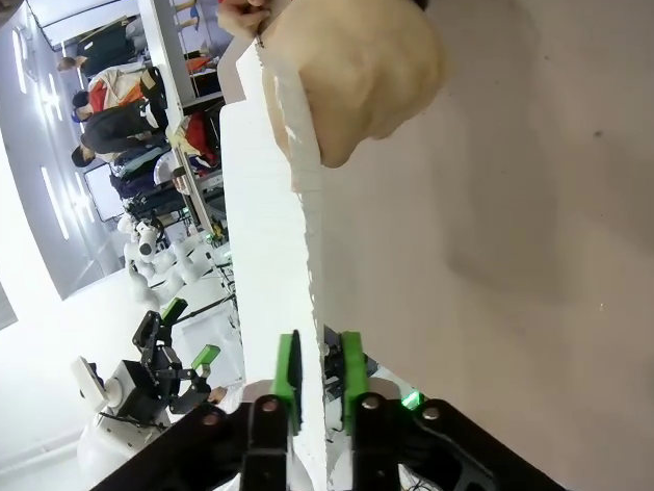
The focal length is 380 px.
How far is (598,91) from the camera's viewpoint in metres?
0.16

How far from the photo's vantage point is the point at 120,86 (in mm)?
3077

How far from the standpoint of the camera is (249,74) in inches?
22.95

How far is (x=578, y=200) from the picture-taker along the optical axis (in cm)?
19.9

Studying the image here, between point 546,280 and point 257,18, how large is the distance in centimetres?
46.8

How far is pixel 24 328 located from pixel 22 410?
932mm

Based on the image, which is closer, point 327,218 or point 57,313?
point 327,218

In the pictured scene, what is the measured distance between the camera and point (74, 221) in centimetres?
407.0

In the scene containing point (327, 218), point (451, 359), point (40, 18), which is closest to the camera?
point (451, 359)

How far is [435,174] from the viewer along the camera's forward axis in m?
0.31

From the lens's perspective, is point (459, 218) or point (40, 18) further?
point (40, 18)

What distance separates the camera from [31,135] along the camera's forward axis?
339.1 centimetres

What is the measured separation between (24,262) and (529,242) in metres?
4.18

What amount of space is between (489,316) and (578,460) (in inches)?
6.83

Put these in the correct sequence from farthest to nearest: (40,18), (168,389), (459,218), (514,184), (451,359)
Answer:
(40,18)
(168,389)
(451,359)
(459,218)
(514,184)

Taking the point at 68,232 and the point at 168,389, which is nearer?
the point at 168,389

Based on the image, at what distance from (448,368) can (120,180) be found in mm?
3720

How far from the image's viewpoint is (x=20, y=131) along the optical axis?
124.23 inches

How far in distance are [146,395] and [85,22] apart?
5695 mm

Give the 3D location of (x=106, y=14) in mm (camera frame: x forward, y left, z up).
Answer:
(3888, 3033, 3214)

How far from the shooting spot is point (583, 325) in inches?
8.85

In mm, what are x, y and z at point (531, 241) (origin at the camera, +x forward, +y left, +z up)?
(247, -148, 3)

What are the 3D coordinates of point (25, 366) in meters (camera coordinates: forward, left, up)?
(2.867, 3.118, -1.230)
